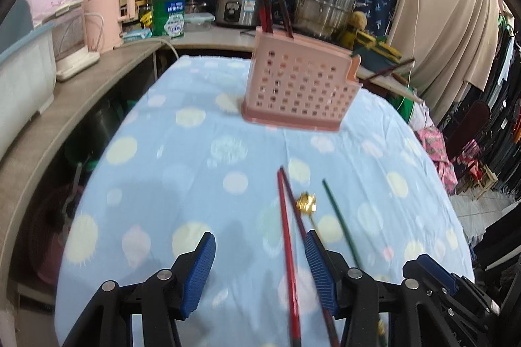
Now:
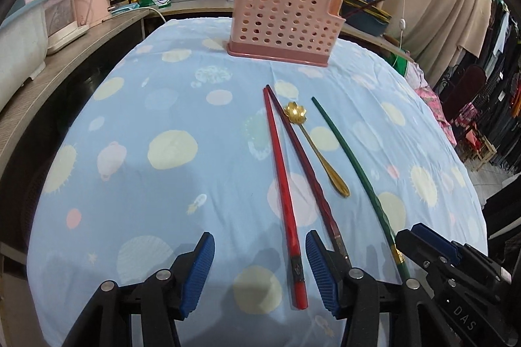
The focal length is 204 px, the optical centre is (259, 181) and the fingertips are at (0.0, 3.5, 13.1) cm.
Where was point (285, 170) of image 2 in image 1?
[293, 267]
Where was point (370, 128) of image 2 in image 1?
[373, 208]
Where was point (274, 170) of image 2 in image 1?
[284, 267]
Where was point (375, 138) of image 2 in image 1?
[376, 219]
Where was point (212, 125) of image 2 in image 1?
[230, 219]
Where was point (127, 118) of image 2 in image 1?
[146, 198]
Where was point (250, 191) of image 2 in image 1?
[263, 284]
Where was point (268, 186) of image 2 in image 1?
[278, 282]
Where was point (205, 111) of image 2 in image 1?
[221, 200]
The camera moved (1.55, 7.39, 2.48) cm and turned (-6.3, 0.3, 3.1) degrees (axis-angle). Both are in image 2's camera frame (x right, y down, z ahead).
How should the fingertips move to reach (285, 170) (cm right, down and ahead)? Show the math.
Match in image 1: (293, 267)
Lens distortion: too large to triangulate
Depth by eye ≈ 17.8 cm
Right of the camera = (x − centre x) × depth / focal length = (285 − 259) × 17.8 / 204 = 2.3 cm
Down from the camera = (y − centre y) × depth / focal length = (170 − 181) × 17.8 / 204 = -1.0 cm
Offset = (right, down, depth) − fingertips = (2.3, -1.0, 17.8) − (0.0, 3.5, 13.1) = (2.3, -4.5, 4.7) cm
If I closed now, would that point be between the fingertips? no
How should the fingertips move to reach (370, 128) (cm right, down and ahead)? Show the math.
Match in image 1: (373, 208)
Lens distortion: too large to triangulate
Depth by eye ≈ 23.7 cm
Right of the camera ≈ 14.9 cm
Down from the camera ≈ -7.2 cm
Offset = (right, down, depth) − fingertips = (14.9, -7.2, 23.7) − (0.0, 3.5, 13.1) = (14.9, -10.7, 10.6) cm
If I closed now, would that point be between the fingertips? no
